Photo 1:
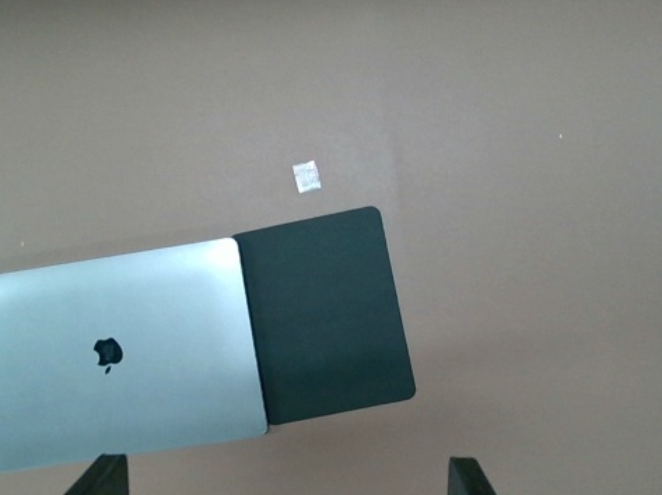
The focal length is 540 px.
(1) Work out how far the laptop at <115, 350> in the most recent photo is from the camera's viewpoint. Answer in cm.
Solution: 55.7
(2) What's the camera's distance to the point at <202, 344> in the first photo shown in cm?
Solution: 55.7
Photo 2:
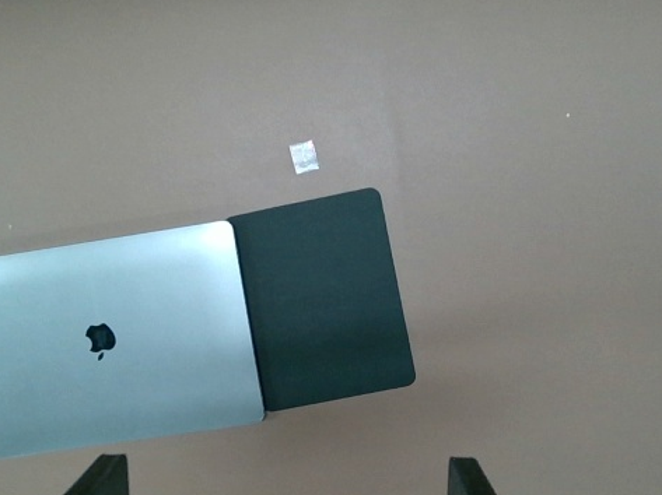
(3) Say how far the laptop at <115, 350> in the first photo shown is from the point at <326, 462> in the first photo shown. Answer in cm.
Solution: 25.1
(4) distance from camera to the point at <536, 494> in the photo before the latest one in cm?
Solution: 56.2
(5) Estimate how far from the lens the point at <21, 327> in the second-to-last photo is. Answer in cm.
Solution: 56.2
